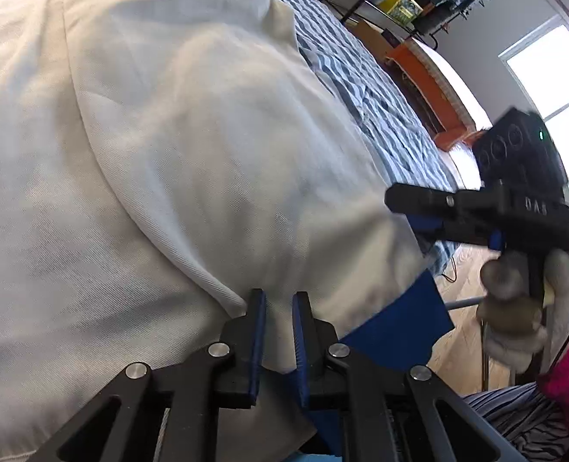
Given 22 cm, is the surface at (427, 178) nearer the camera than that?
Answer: No
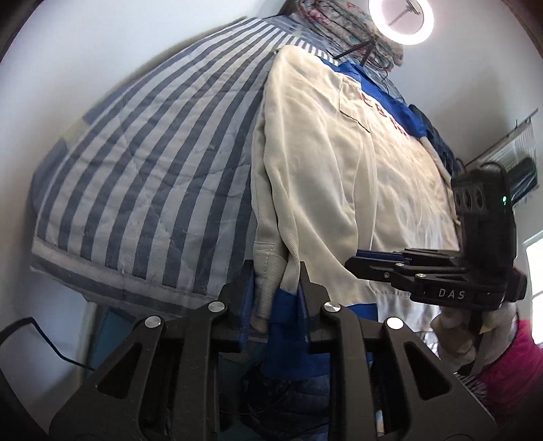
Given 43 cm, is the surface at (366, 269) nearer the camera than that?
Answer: Yes
